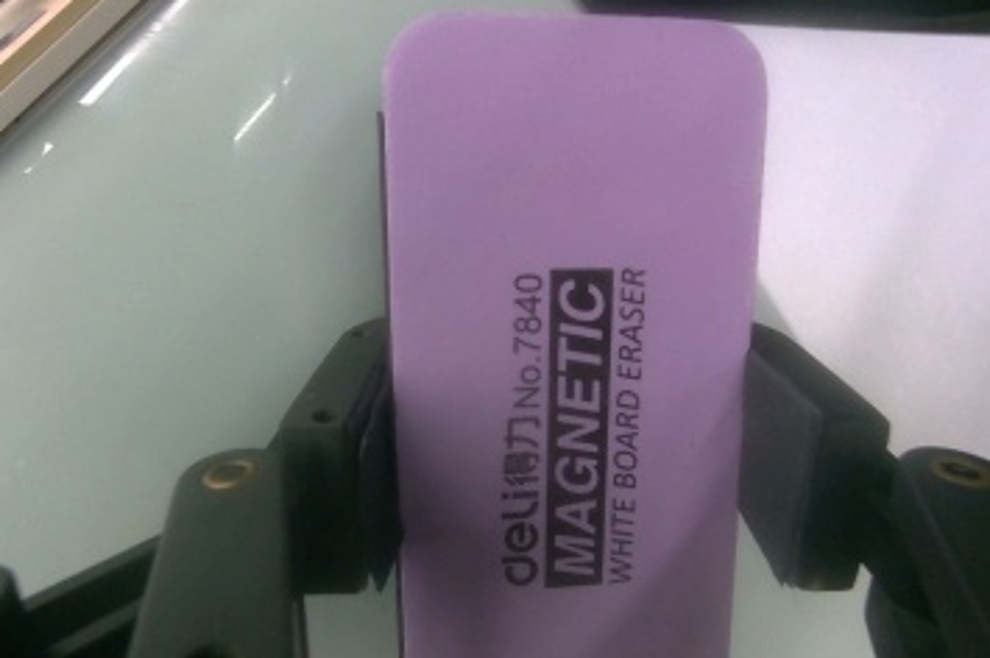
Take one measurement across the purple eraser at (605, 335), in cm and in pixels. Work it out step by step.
Real size ≈ 4.9 cm
Endpoints: (391, 335), (748, 335)
Size in pixels = 748 - 391 = 357 px
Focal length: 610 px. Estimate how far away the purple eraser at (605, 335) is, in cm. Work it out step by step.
Depth = focal length × real size / size in pixels = 610 × 4.9 / 357 = 8.4 cm
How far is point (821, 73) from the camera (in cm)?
39.3
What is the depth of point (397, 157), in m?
0.08
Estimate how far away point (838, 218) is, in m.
0.34
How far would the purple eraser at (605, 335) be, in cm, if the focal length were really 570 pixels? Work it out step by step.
Depth = focal length × real size / size in pixels = 570 × 4.9 / 357 = 7.8 cm
